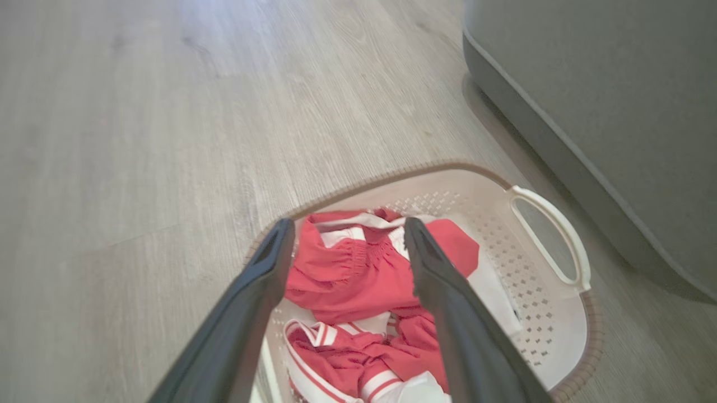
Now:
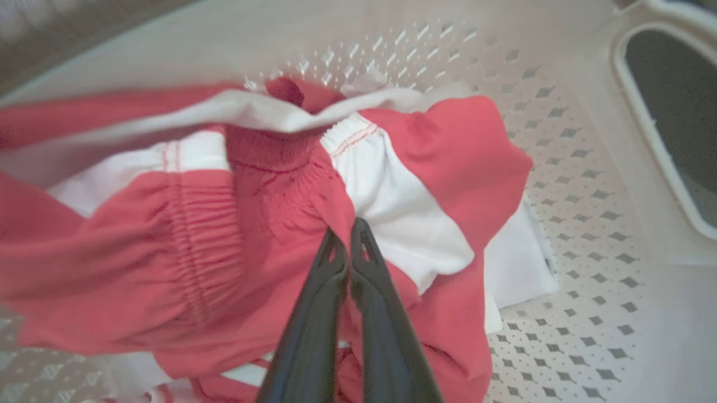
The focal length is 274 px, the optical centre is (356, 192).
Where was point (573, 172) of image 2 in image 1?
[515, 259]
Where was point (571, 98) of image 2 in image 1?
[504, 223]
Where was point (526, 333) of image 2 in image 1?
hidden
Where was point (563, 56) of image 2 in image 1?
[496, 205]
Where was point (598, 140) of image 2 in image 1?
[520, 243]
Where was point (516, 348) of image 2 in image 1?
hidden
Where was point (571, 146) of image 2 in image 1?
[511, 245]
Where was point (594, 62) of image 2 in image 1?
[507, 208]
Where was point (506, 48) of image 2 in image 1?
[473, 200]
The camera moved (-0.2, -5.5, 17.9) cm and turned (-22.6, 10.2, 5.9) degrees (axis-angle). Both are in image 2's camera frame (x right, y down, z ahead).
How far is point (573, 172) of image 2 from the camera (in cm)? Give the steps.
In image 1: (515, 259)
Lens distortion: small
With the camera's turn undone = (515, 259) rotated by (22.6, -10.2, -5.9) degrees = (454, 135)
Parallax in x = 454 - 573 = -119 px
Pixels from centre = 454 - 356 = 98 px
Depth = (focal length * move right - pixels from centre * move ahead) / parallax = (274 * (-0.2) - 98 * 17.9) / (-119) = (-54.8 - 1754.2) / (-119) = -1809 / (-119) = 15.2 cm
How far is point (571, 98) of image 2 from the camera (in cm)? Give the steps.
In image 1: (504, 223)
Lens distortion: small
With the camera's turn undone = (504, 223) rotated by (22.6, -10.2, -5.9) degrees = (447, 102)
Parallax in x = 447 - 571 = -124 px
Pixels from centre = 447 - 356 = 91 px
Depth = (focal length * move right - pixels from centre * move ahead) / parallax = (274 * (-0.2) - 91 * 17.9) / (-124) = (-54.8 - 1628.9) / (-124) = -1683.7 / (-124) = 13.6 cm
